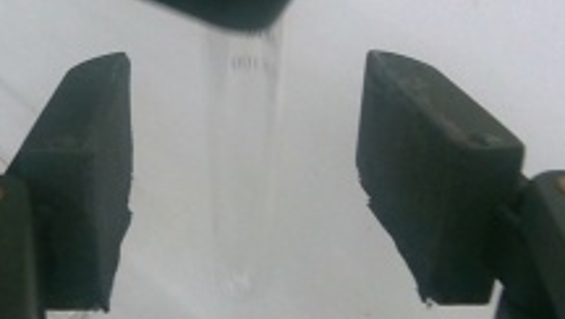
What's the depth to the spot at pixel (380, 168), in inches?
approximately 4.1 inches

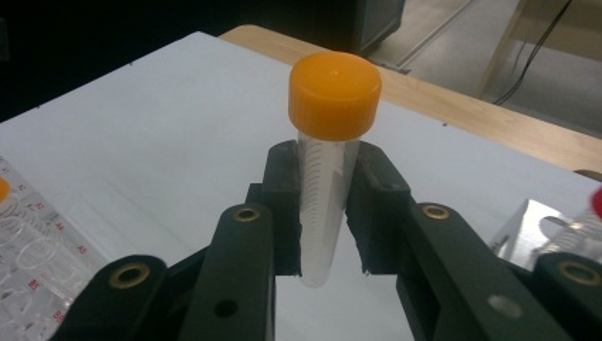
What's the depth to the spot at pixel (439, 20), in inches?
approximately 85.2 inches

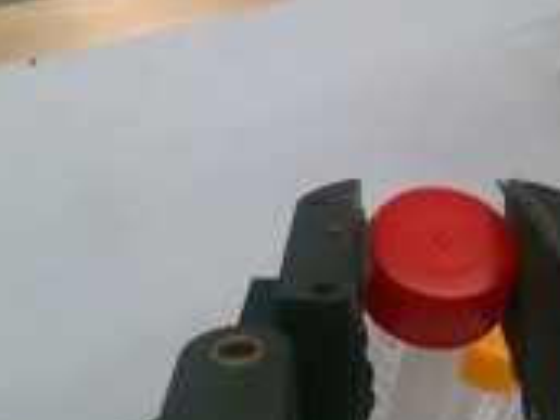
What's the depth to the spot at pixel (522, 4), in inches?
approximately 18.2 inches

